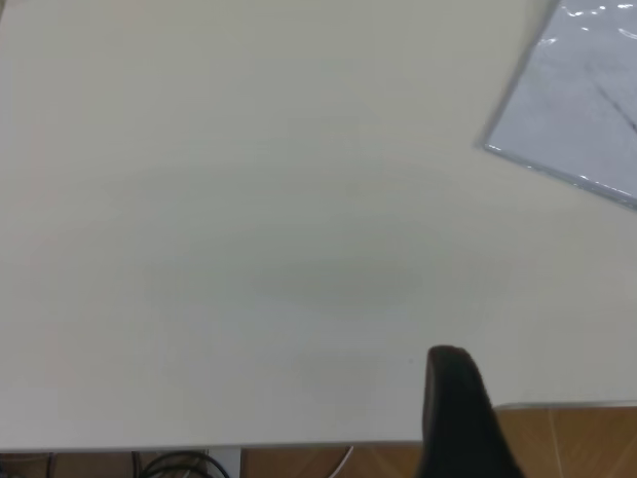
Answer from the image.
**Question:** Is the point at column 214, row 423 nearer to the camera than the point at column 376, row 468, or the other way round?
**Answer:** the point at column 214, row 423

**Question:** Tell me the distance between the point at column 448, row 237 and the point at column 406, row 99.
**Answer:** about 14.2 centimetres

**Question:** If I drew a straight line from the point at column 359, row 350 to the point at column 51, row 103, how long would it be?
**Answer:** about 35.5 centimetres

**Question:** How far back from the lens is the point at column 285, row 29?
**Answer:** about 61.2 centimetres

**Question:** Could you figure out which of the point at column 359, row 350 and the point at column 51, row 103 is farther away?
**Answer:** the point at column 51, row 103

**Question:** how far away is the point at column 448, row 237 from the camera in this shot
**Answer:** about 51.2 centimetres

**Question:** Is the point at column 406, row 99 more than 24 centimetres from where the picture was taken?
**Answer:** yep

